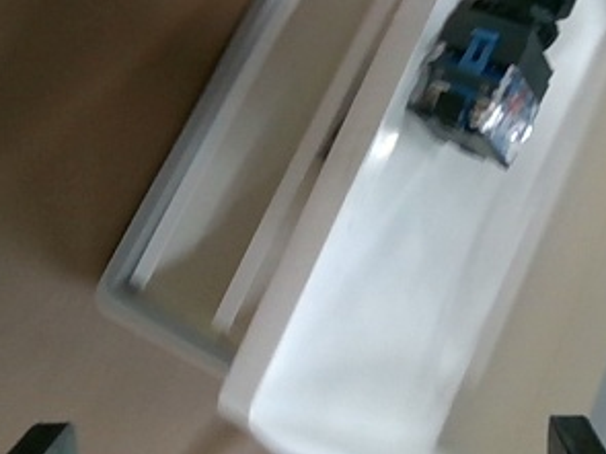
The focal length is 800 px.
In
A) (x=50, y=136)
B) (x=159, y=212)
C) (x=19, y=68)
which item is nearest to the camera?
(x=19, y=68)

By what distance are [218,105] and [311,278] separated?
23.4 cm

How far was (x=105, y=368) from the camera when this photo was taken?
1.698 feet

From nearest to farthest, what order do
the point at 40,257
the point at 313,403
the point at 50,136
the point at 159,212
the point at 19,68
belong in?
the point at 313,403 → the point at 19,68 → the point at 50,136 → the point at 40,257 → the point at 159,212

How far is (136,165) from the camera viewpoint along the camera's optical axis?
472 mm

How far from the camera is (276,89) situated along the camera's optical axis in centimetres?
49.9

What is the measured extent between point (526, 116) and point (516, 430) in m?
0.16

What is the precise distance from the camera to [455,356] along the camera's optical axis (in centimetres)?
39.3

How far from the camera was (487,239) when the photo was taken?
39.1 centimetres

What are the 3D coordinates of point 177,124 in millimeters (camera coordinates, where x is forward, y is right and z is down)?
(484, -75, -63)

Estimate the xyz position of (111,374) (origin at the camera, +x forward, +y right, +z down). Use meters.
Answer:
(0.525, -0.119, 0.091)

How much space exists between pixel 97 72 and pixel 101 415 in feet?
0.75

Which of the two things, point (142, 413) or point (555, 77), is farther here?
point (142, 413)

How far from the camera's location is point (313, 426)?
312 mm

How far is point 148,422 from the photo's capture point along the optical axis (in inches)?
22.62

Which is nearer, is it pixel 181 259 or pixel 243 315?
pixel 243 315

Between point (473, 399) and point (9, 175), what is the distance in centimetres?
25.4

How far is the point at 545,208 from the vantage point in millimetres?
397

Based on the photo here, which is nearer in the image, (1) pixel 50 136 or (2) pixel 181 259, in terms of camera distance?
(1) pixel 50 136

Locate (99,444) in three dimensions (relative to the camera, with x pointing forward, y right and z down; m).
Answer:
(0.542, -0.129, 0.138)

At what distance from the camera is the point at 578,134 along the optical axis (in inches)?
15.62

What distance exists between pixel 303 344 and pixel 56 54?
20.5cm

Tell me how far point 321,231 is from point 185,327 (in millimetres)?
191
